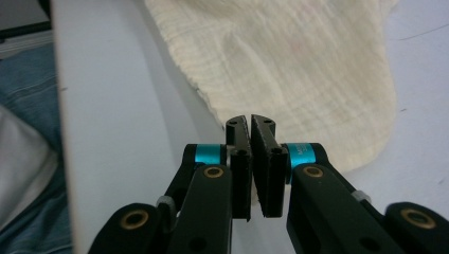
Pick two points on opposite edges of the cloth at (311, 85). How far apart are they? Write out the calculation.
Actual size ~ 15.2 cm
Opposite edges: (192, 85), (392, 85)
Size in pixels = 392 - 192 = 200 px
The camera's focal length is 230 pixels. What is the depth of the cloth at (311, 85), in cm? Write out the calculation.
Distance = focal length * actual size / size in pixels = 230 * 15.2 / 200 = 17.5 cm
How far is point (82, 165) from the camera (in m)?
0.15
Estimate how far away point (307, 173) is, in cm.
6.9
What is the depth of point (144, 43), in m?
0.20
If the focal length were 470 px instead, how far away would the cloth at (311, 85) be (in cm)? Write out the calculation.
Distance = focal length * actual size / size in pixels = 470 * 15.2 / 200 = 35.7 cm
